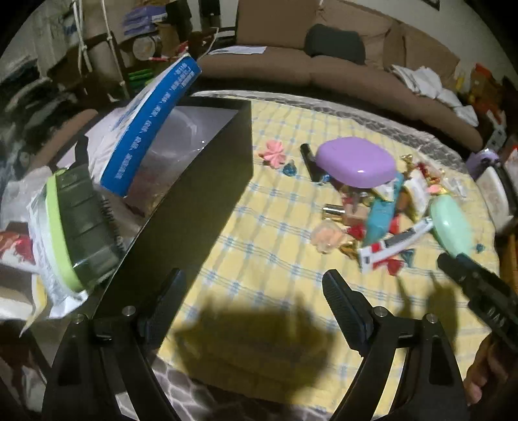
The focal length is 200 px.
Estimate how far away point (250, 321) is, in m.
0.182
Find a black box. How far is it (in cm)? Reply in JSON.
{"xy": [207, 181], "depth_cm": 16.9}
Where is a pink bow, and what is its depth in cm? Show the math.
Location: (274, 152)
Edges: (265, 143), (282, 165)
Size in pixels = sqrt((282 - 265)^2 + (165 - 143)^2) = 28 px
Actual size: about 4.3 cm
Depth = focal length * actual size / size in pixels = 200 * 4.3 / 28 = 30.7 cm
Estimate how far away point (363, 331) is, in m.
0.060
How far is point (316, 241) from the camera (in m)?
0.228
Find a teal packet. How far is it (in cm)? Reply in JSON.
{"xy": [380, 217], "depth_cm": 22.5}
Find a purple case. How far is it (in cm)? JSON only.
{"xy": [356, 162], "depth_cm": 24.8}
